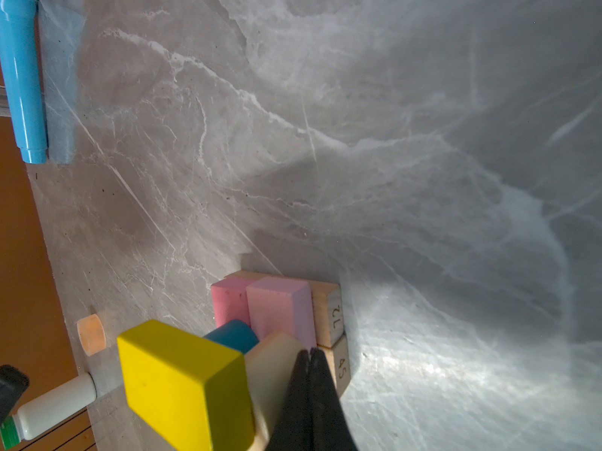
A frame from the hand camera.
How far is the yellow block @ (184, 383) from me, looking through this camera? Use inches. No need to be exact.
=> Depth: 3 in.
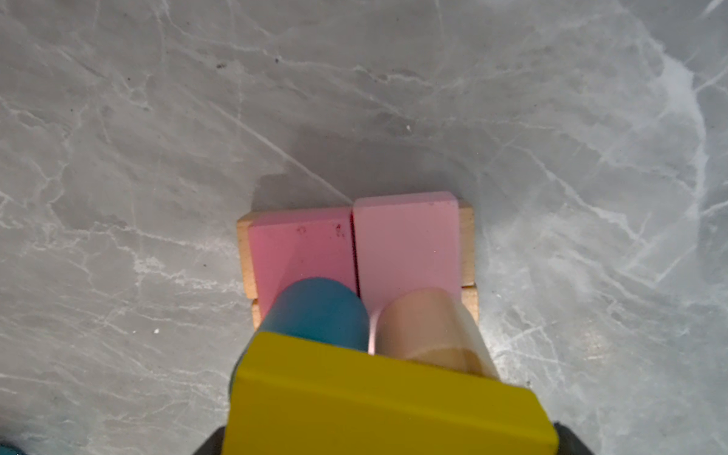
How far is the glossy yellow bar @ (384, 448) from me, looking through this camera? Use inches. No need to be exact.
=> Depth: 3 in.
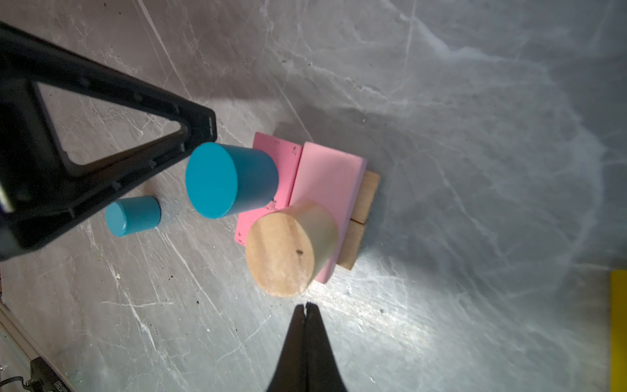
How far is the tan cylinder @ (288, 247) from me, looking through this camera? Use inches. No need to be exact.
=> Depth: 3 in.
